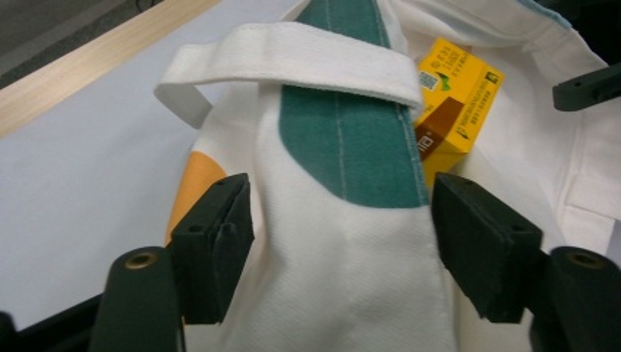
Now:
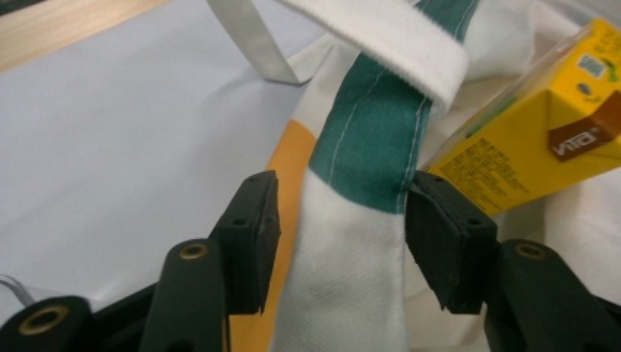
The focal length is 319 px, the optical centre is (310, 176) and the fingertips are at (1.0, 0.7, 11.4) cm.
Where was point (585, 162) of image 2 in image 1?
[436, 159]
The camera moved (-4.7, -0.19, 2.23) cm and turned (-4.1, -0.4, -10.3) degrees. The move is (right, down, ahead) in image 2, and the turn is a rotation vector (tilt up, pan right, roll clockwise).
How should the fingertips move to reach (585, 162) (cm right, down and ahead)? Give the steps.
Same point in image 1: (436, 159)
Lens distortion: small
Without the rotation = (436, 159) rotated by (4.1, 0.4, 10.3) degrees = (442, 159)
Disparity in x = 442 - 585 = -143 px
Pixels from centre = 442 - 310 = 132 px
Depth = (focal length × move right - pixels from centre × move ahead) / disparity = (319 × (-4.7) - 132 × 2.23) / (-143) = (-1499.3 - 294.36) / (-143) = -1793.66 / (-143) = 12.5 cm
Right of the camera = (x - centre x) × depth / focal length = (585 - 310) × 12.5 / 319 = 10.8 cm
Down from the camera = (y - centre y) × depth / focal length = (162 - 176) × 12.5 / 319 = -0.5 cm
Offset = (right, down, depth) - fingertips = (10.8, -0.5, 12.5) - (1.0, 0.7, 11.4) = (9.8, -1.2, 1.1) cm
Between the fingers? no
